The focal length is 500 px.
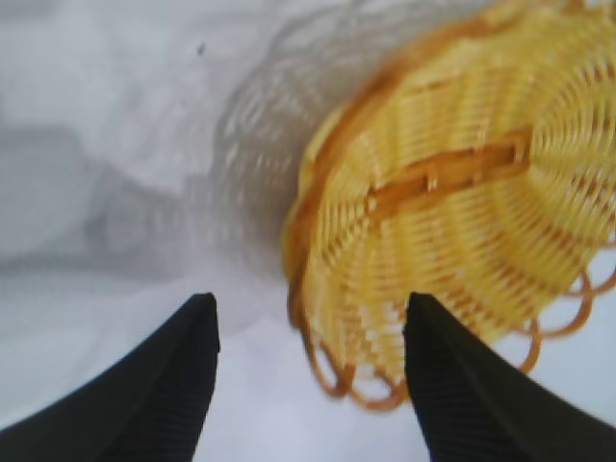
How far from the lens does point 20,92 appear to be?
123mm

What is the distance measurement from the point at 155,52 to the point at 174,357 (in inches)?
3.39

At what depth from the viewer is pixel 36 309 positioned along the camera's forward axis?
14.3 cm

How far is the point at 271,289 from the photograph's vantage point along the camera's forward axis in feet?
0.60

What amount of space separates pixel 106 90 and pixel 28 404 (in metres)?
0.10

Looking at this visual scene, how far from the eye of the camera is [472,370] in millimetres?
87

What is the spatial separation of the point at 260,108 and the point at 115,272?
6.7 cm

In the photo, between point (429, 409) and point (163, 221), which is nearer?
point (429, 409)

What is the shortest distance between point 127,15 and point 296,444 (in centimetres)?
17.8

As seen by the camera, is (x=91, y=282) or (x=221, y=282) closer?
(x=91, y=282)

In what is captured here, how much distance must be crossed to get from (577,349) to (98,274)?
0.32 m

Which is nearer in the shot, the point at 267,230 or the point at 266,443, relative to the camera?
the point at 267,230

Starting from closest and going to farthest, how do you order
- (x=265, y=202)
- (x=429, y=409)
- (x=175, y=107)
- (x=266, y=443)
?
(x=429, y=409) < (x=175, y=107) < (x=265, y=202) < (x=266, y=443)

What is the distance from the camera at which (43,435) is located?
0.212 ft

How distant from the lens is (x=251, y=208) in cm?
16.7

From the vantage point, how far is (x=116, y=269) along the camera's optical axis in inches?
5.93

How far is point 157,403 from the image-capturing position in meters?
0.07

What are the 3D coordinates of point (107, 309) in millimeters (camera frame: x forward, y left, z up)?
(153, 63, -28)

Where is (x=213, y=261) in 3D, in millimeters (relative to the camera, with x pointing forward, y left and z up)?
(167, 34, -14)

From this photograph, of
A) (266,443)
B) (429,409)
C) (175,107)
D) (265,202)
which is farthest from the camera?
(266,443)

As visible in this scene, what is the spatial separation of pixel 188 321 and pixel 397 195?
0.323 ft

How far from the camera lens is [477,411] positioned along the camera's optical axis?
3.15 inches

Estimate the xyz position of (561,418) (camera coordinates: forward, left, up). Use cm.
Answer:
(7.3, -3.6, -2.9)
